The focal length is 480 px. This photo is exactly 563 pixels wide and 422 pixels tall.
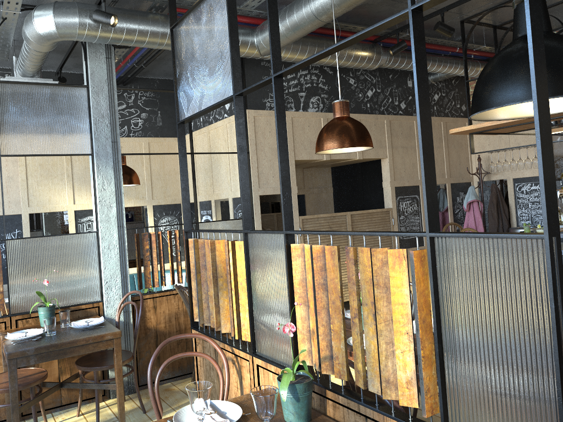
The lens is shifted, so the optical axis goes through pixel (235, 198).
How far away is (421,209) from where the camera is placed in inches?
240

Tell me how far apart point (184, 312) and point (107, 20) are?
102 inches

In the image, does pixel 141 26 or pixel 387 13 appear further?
pixel 387 13

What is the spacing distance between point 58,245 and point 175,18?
83.3 inches

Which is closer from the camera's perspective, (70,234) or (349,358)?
(349,358)

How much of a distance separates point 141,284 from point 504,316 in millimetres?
3481

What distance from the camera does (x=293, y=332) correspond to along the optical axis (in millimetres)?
2032

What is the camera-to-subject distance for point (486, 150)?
646 cm

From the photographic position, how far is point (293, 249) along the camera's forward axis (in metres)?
2.01

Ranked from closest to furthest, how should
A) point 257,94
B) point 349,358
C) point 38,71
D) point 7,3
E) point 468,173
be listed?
point 349,358, point 7,3, point 38,71, point 257,94, point 468,173

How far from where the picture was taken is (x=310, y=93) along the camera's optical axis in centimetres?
535

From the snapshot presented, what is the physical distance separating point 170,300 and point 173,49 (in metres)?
2.36

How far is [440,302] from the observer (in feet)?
4.60

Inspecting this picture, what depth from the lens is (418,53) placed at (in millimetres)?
1421

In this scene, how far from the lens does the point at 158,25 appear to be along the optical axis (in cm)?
383

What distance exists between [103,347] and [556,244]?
297 cm

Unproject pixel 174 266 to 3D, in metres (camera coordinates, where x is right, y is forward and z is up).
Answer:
(-0.79, 6.33, -0.89)

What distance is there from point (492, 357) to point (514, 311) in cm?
15

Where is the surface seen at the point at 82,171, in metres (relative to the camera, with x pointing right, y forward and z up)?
(-1.85, 5.83, 0.33)

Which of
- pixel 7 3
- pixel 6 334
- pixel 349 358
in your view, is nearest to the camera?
pixel 349 358

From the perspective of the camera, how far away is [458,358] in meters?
1.36

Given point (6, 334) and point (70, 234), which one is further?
point (70, 234)

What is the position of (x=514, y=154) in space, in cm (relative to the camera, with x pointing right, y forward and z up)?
(353, 613, 56)
